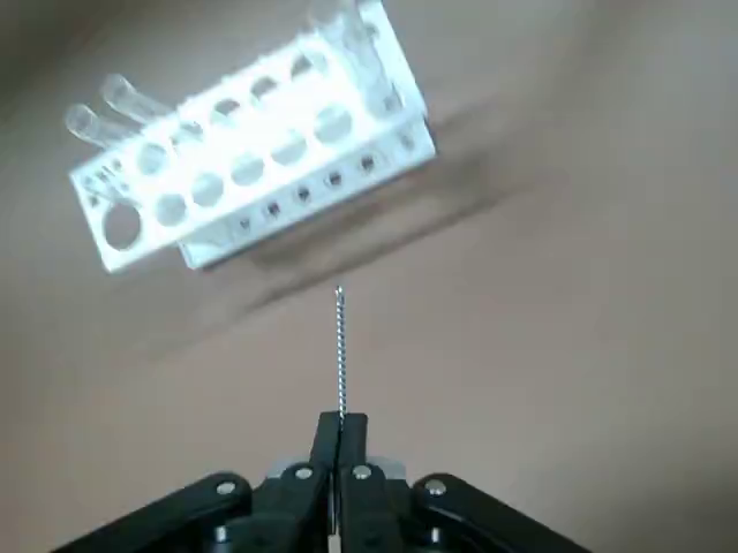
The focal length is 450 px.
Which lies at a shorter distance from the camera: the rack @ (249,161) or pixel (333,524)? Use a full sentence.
Looking at the rack @ (249,161) and pixel (333,524), the camera sits closer to pixel (333,524).
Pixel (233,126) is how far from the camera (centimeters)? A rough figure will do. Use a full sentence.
The camera is separated from pixel (233,126) by 25 centimeters.
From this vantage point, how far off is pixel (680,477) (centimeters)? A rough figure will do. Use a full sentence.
Seen from the camera, pixel (680,477) lies at a depth of 30 centimeters.
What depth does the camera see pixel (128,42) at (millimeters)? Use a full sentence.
Pixel (128,42) is at a depth of 370 millimeters.
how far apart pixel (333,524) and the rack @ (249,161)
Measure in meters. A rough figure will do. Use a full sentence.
Measured point to point, pixel (333,524) and the rack @ (249,161) are 0.20 meters apart.
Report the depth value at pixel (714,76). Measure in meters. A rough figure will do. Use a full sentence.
The depth of pixel (714,76) is 0.29 meters.
